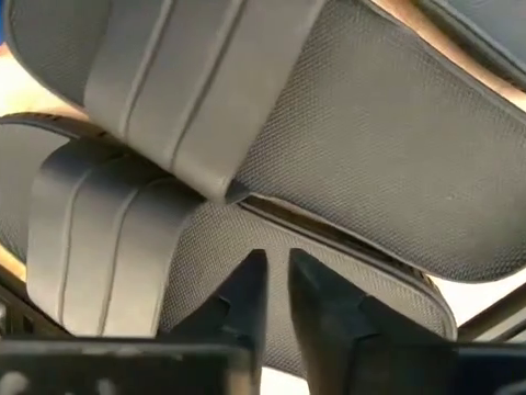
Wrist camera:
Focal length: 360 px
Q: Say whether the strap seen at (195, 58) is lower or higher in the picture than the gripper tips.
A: higher
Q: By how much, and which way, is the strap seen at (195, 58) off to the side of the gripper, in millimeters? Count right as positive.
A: -25
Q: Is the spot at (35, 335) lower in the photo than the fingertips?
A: yes
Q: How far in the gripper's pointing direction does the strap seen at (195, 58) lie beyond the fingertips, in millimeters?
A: 49
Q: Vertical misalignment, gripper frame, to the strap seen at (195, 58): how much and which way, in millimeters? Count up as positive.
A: 60
